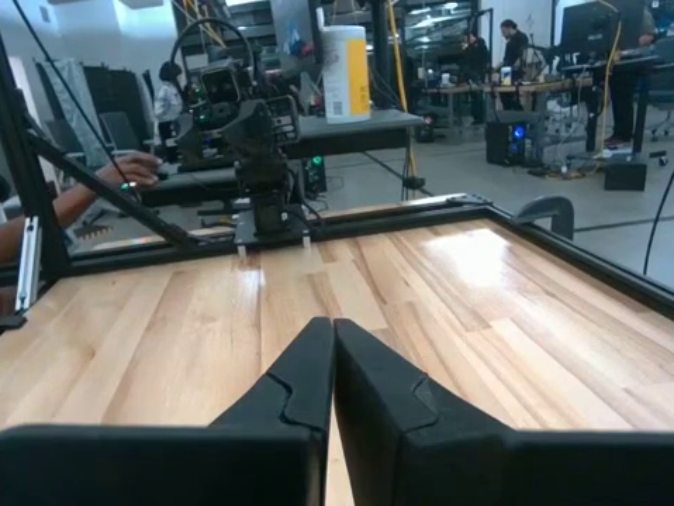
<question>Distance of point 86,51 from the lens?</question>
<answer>143.8 inches</answer>
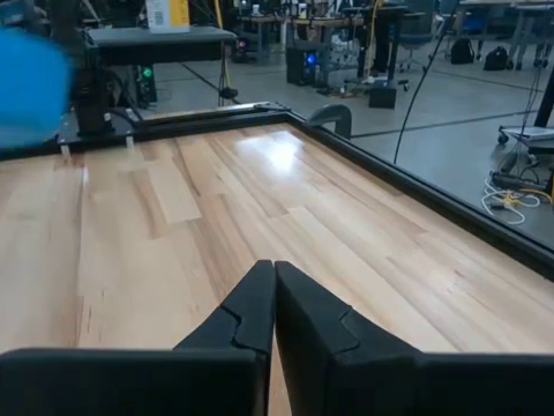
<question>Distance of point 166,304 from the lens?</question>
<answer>12.2 inches</answer>
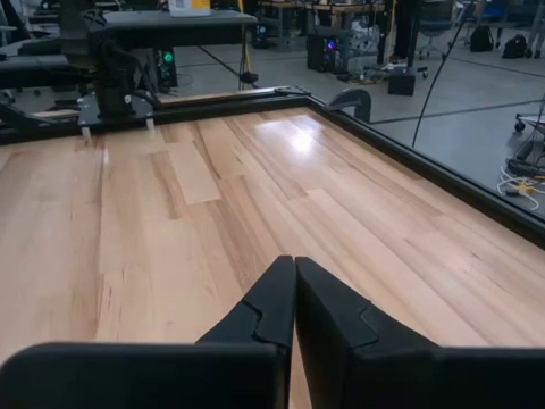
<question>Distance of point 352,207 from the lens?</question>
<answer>16.7 inches</answer>
